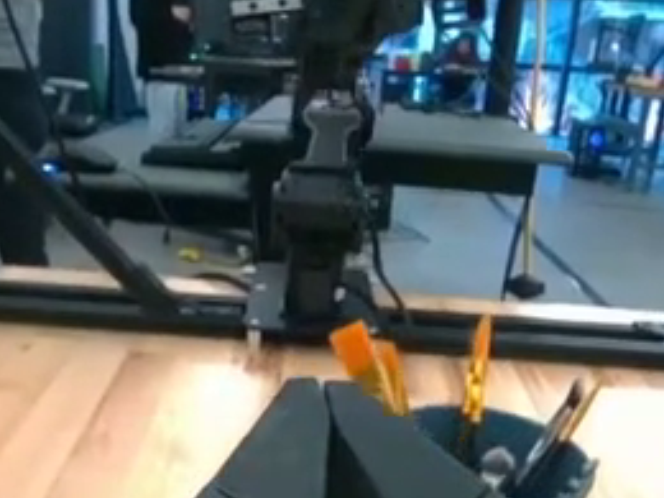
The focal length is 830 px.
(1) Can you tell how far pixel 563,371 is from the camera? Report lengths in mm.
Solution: 759 millimeters
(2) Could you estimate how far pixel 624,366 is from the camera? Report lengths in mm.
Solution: 779 millimeters
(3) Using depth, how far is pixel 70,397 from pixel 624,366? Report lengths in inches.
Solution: 19.6 inches
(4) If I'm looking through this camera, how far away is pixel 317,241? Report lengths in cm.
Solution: 76.4 centimeters
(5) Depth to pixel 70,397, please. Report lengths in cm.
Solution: 61.2 centimeters
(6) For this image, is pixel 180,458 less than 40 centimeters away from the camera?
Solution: No
